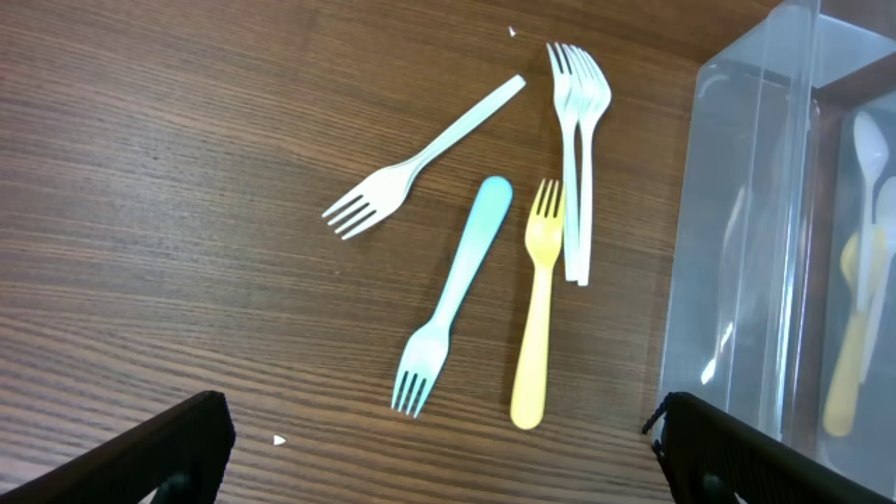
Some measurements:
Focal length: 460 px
1. From the camera's view, a person staring at the yellow fork at column 546, row 216 hears 'look at the white fork at column 378, row 195'. Which way do they turn, right or left?
Left.
2. If someone said the white fork at column 378, row 195 is to the right of the yellow fork at column 546, row 216 in this photo, would they be wrong?
Yes.
